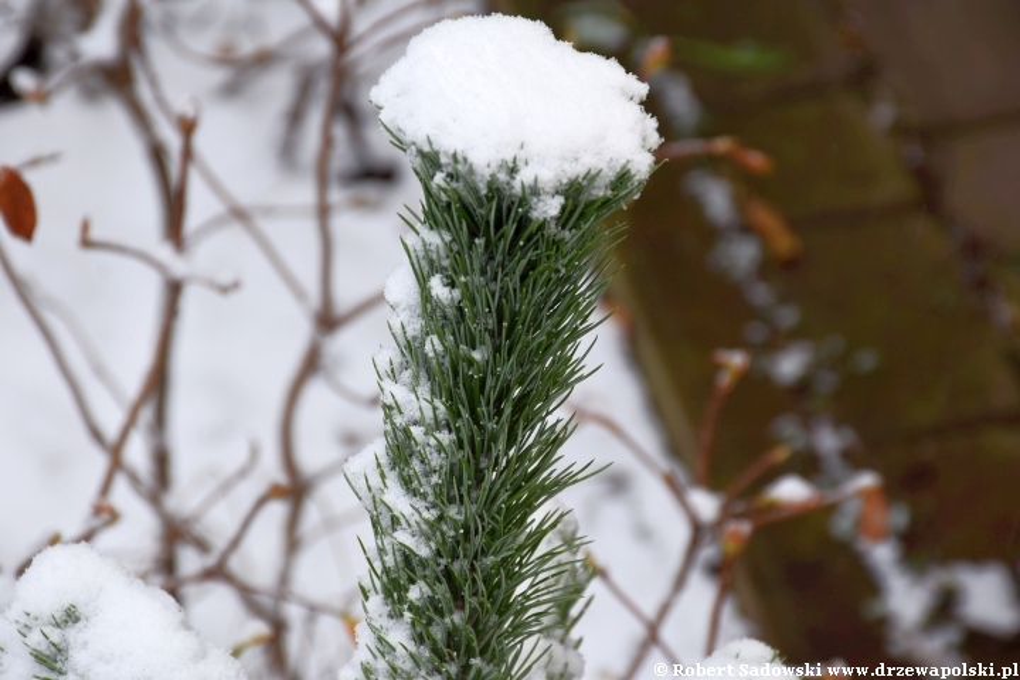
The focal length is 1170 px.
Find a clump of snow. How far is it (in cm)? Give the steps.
Position in the image: (517, 105)
Opposite edges: (387, 71), (659, 139)
Size in the image = √((659 - 387)² + (139 - 71)²) = 280 px
Actual size ≈ 6.9 cm
Distance from the camera = focal length · actual size / size in the image = 1170 · 6.9 / 280 = 28.8 cm
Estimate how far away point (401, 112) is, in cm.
28.7
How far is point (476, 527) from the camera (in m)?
0.308
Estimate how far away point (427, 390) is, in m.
0.303
